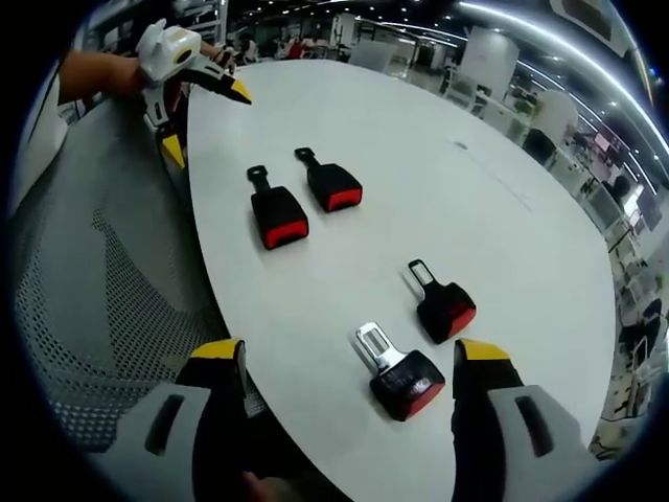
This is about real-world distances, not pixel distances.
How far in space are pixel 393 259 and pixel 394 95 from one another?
2.434ft

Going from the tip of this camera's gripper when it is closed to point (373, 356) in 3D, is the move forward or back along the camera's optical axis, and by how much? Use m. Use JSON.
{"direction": "forward", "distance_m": 0.054}

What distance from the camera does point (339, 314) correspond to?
0.201 meters

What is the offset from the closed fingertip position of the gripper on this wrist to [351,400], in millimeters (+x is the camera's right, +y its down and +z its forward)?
(5, 60, 28)

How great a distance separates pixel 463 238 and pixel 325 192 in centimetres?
21.0

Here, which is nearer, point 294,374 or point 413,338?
point 294,374

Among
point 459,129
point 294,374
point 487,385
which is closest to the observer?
point 487,385

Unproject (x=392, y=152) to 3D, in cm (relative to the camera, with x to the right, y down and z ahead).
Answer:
(10.4, -20.1, 40.7)

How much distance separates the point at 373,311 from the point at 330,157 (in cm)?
27.2

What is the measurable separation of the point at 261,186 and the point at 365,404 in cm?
28.1

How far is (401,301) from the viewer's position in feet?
0.715

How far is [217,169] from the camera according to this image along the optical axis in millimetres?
302

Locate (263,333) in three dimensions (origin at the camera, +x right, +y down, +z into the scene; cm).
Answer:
(-6.8, 7.1, 17.8)

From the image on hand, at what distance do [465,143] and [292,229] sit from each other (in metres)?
0.610

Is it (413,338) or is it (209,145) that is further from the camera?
(209,145)

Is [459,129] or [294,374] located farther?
[459,129]

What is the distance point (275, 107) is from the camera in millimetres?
469

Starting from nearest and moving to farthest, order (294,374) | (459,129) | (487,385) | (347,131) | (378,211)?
(487,385) < (294,374) < (378,211) < (347,131) < (459,129)

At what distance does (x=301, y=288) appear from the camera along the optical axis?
0.694 feet

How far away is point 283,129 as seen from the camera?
15.78 inches

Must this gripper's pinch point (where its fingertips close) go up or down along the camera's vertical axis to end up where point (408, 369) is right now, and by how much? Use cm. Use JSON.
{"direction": "down", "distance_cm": 3.1}

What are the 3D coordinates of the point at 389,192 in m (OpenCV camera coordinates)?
(0.075, -0.092, 0.329)

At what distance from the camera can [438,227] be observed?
0.300 m

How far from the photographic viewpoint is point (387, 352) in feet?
0.592

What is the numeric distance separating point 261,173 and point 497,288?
0.374m

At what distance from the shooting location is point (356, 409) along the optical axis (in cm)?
14.9

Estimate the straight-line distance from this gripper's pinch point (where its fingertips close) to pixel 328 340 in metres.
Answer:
0.062
